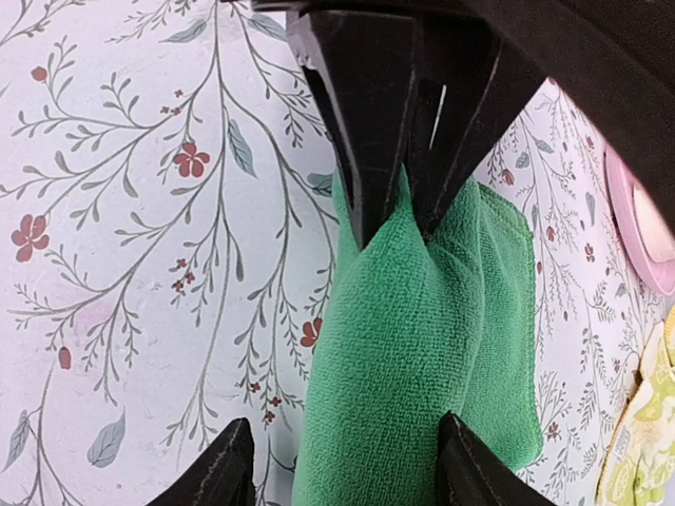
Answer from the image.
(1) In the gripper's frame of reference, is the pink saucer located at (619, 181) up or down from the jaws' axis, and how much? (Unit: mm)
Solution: It's 35 millimetres up in the gripper's frame.
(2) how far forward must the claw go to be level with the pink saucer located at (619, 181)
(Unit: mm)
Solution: 194 millimetres forward.
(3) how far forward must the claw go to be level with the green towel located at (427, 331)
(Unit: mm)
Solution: 15 millimetres forward.
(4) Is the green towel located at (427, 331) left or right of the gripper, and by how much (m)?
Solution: About 0.023 metres right.
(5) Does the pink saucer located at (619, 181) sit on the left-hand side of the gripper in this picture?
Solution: No.
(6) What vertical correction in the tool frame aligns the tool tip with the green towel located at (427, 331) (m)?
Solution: Move 0.026 metres up.
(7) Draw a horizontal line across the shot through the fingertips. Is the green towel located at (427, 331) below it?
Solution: No.
